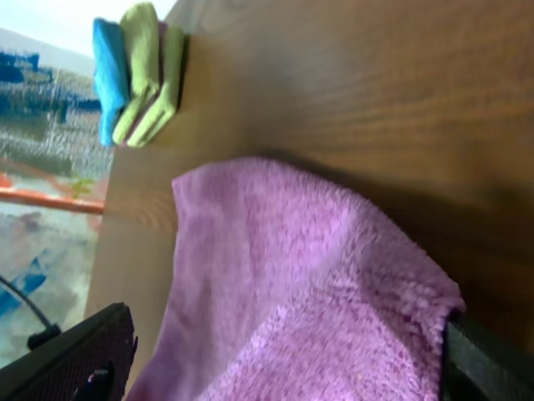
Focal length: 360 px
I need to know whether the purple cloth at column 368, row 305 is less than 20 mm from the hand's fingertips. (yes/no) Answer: no
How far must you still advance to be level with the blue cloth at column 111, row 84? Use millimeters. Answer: 391 mm
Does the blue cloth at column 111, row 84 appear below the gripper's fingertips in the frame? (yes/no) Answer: no
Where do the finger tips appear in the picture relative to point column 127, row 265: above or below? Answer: below
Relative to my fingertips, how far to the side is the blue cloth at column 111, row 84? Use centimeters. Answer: left by 20.5 cm
